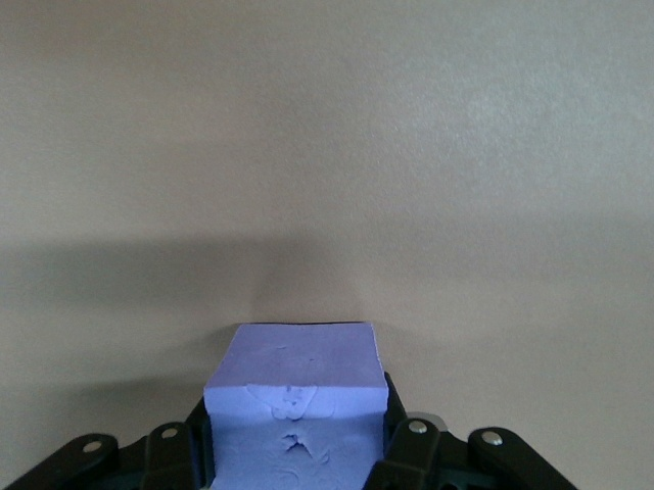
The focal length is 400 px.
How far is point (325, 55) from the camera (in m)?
0.167
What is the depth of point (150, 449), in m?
0.105
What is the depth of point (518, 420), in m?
0.195
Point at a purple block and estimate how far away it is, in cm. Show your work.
Position in the image: (296, 393)
Opposite edges: (206, 406), (385, 406)
Size in pixels = 385 − 206 = 179 px
Actual size ≈ 5.6 cm
Depth = focal length × actual size / size in pixels = 400 × 5.6 / 179 = 12.5 cm
